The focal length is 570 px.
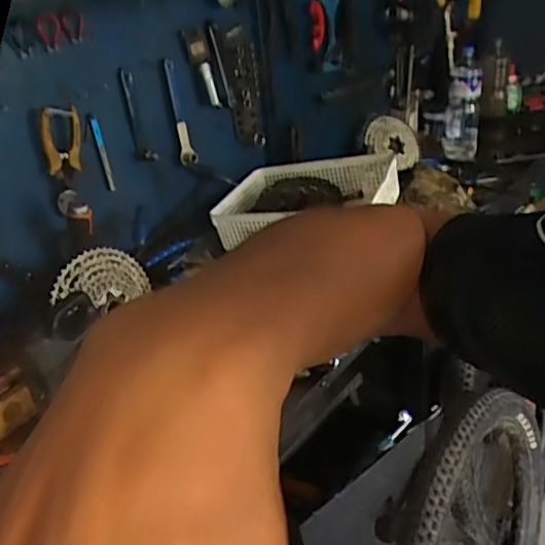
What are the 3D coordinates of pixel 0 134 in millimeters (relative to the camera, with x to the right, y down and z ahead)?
(-388, -197, 818)

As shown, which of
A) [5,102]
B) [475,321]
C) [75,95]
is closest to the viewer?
[475,321]

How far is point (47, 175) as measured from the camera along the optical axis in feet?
2.878

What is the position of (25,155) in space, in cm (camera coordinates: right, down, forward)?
(-36.6, -17.3, 85.0)

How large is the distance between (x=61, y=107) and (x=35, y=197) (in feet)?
0.464

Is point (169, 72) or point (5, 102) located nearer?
point (5, 102)

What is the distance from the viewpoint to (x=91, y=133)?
926 millimetres

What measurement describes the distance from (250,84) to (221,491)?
112.1cm

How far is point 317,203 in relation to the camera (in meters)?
1.173

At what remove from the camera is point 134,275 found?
97.2 centimetres

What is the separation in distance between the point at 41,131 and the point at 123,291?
10.82 inches

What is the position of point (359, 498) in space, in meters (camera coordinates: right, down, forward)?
(0.130, 0.337, 0.858)

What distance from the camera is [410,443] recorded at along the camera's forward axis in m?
0.948

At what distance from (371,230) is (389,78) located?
131.5 centimetres

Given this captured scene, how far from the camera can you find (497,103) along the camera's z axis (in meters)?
1.800

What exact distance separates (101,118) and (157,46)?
172mm

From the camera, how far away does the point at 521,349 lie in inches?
10.36

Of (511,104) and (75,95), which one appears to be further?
(511,104)

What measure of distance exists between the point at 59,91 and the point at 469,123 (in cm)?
128.9

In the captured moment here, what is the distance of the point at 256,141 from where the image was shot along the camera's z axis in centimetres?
119.3

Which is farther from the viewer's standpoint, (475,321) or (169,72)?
(169,72)

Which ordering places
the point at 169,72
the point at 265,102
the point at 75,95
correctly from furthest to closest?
the point at 265,102 > the point at 169,72 > the point at 75,95

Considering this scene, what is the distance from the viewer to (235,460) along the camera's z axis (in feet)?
0.451
